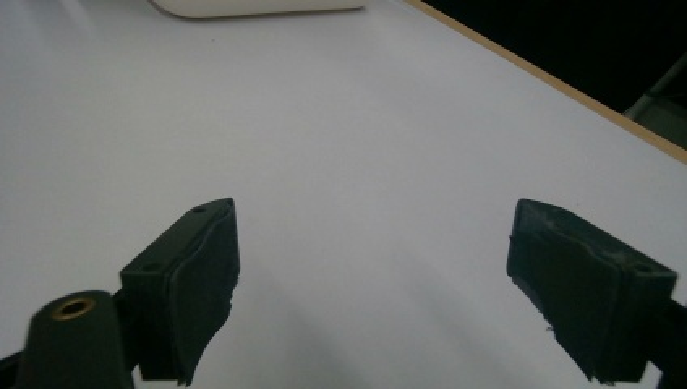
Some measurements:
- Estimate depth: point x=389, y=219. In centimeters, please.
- approximately 19 centimeters
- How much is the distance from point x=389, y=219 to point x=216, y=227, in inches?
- approximately 5 inches
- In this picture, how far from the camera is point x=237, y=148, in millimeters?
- approximately 202 millimeters
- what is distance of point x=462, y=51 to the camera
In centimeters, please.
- approximately 39 centimeters
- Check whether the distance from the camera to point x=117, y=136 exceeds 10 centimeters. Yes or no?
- yes
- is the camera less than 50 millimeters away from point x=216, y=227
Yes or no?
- no
